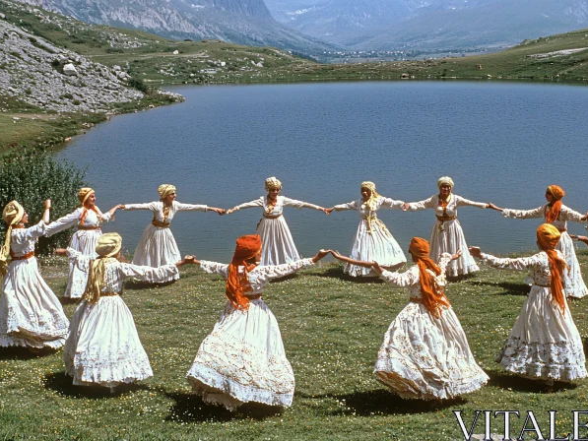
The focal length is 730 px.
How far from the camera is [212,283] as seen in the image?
62.2 feet

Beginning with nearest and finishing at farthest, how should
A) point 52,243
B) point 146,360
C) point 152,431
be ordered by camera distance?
1. point 152,431
2. point 146,360
3. point 52,243

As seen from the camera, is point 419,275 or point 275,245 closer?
point 419,275

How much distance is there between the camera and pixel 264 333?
10776 mm

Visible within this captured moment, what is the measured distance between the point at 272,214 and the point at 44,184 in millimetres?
9288

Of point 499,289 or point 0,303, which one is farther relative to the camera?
point 499,289

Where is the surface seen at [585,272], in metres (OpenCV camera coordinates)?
(7.46, 1.32, 18.53)

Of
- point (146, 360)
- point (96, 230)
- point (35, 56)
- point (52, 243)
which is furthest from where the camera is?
point (35, 56)

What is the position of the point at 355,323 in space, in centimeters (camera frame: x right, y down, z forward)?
(127, 214, 1521)

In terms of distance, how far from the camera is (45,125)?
52.6 meters

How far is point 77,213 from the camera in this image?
1571cm

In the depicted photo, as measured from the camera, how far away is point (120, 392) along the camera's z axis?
1149 centimetres

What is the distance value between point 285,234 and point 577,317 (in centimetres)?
766

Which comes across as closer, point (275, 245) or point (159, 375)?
point (159, 375)

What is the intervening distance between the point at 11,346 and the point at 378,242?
8.87m

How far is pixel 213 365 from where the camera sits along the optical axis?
10.3m

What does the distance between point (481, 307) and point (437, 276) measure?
18.5ft

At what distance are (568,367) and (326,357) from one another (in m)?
4.18

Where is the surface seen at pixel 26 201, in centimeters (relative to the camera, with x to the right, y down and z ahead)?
(-827, -59, 2306)

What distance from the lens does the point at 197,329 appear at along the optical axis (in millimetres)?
15247

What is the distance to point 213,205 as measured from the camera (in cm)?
3364

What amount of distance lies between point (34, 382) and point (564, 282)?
11034 millimetres

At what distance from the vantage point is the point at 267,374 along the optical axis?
10.5 metres
